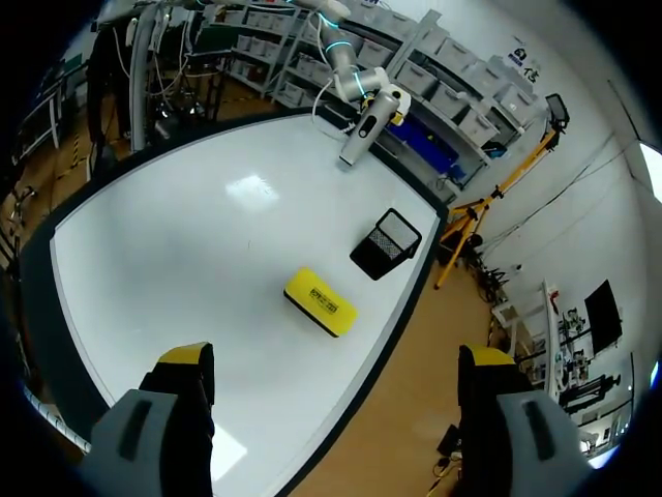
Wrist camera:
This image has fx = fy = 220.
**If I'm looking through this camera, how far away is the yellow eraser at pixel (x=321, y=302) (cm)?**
The camera sees the yellow eraser at pixel (x=321, y=302) at a depth of 30.5 centimetres.

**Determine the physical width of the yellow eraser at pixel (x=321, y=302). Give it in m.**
The breadth of the yellow eraser at pixel (x=321, y=302) is about 0.052 metres.

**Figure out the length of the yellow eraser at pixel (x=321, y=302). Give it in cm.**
The longest measurement of the yellow eraser at pixel (x=321, y=302) is around 11.1 centimetres.

